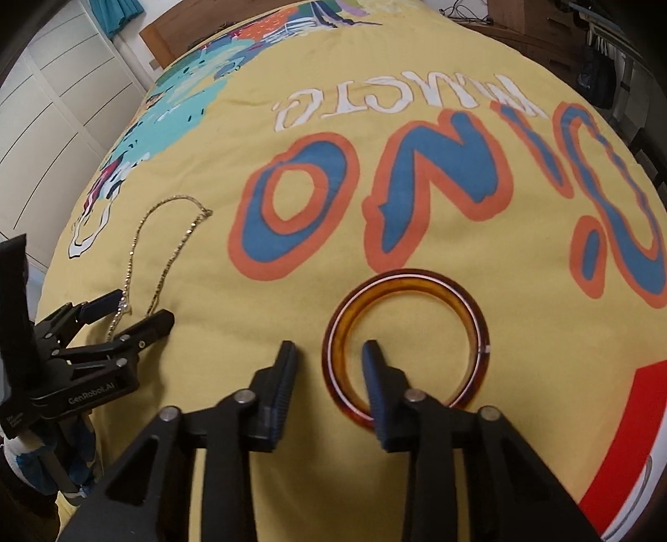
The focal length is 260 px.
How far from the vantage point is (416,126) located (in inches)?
6.07

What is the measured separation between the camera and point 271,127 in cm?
20.7

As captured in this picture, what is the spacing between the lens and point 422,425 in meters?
0.063

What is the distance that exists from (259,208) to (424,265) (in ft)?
0.356

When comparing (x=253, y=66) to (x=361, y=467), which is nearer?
(x=361, y=467)

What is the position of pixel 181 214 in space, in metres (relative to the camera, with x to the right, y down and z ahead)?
(-0.125, -0.056, 0.185)

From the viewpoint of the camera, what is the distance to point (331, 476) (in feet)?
0.290

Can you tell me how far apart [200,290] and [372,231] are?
10.8cm

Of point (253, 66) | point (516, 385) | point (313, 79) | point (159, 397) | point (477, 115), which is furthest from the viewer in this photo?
point (253, 66)

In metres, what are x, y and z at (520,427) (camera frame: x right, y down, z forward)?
(0.082, 0.063, 0.074)

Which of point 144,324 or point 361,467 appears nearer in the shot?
point 361,467

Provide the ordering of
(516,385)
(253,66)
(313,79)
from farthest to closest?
1. (253,66)
2. (313,79)
3. (516,385)

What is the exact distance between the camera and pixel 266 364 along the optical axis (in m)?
0.117

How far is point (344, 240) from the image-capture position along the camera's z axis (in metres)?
0.133

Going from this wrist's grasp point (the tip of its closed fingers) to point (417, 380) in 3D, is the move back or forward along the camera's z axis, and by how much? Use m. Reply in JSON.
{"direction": "back", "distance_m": 0.031}

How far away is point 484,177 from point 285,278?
127 mm

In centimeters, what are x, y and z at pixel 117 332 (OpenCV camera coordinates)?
(-17.8, 4.4, 15.6)

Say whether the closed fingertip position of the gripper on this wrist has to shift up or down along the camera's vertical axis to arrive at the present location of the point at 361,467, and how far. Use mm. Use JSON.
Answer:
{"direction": "down", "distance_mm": 43}

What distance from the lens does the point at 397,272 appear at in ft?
0.381

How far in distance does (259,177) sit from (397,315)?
138mm

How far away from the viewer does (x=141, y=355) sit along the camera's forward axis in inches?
5.46

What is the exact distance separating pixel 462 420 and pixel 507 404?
3.6cm

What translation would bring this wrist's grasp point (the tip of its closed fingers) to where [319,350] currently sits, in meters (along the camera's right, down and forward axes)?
(-0.006, -0.005, -0.015)

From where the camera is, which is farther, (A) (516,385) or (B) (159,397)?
(B) (159,397)

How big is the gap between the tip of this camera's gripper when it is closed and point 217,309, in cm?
6.8

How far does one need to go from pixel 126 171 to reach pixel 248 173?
0.346m

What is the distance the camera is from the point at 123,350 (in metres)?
0.113
